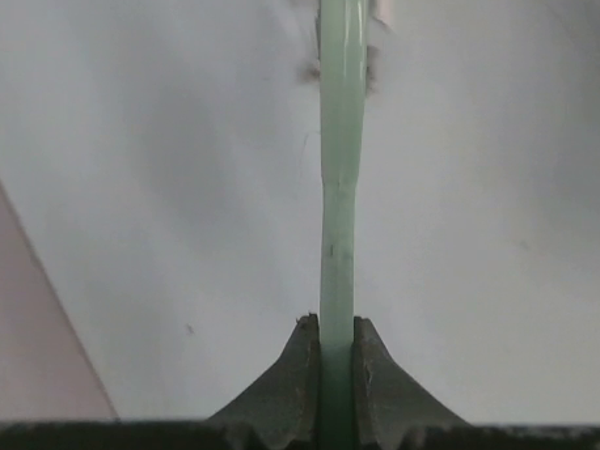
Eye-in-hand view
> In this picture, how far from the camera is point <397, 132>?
0.341 m
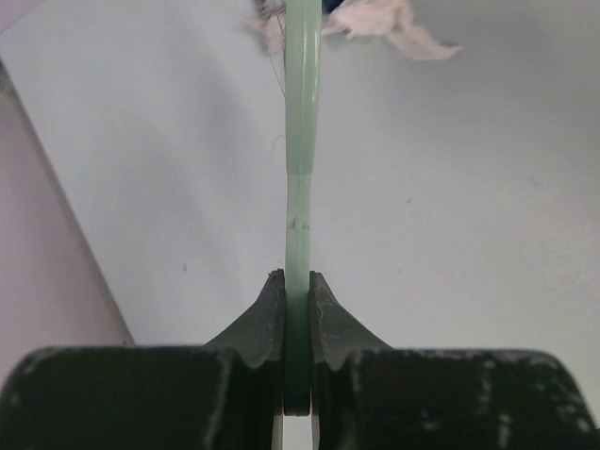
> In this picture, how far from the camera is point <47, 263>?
0.435 m
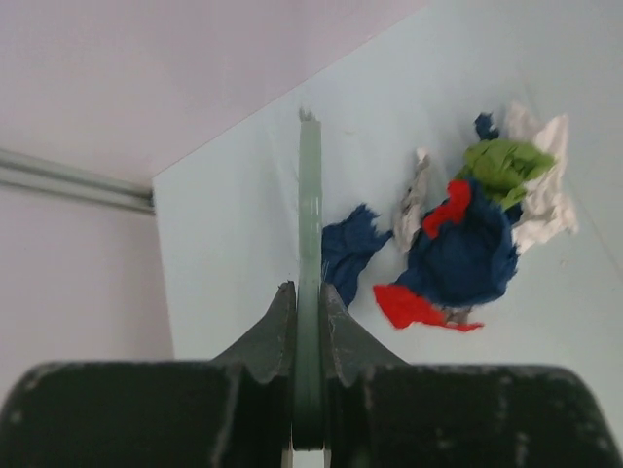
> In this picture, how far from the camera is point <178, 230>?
0.463 m
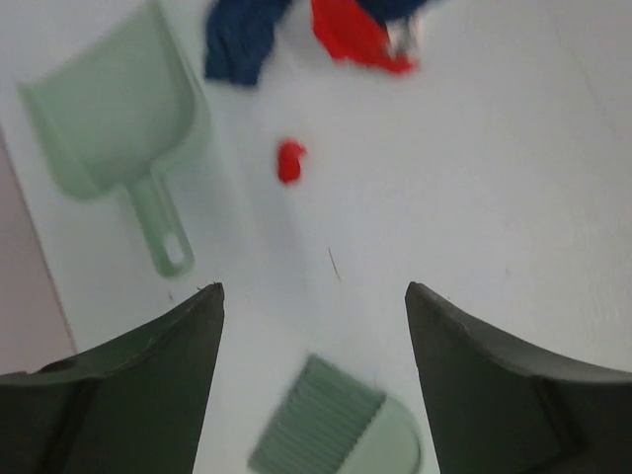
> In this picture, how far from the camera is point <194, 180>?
0.301 m
